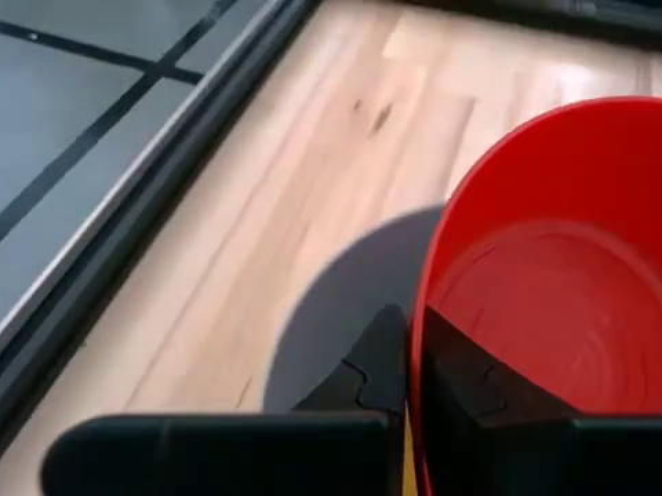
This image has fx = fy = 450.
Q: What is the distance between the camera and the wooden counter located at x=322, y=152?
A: 25 centimetres
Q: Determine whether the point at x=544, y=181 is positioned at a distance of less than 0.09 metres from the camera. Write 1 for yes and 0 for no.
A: 0
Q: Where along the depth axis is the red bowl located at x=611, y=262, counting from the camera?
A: 13 centimetres
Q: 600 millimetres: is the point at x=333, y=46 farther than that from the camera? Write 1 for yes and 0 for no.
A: 0
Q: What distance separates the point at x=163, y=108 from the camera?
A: 153 centimetres
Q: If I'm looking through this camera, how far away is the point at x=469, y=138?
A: 26 centimetres
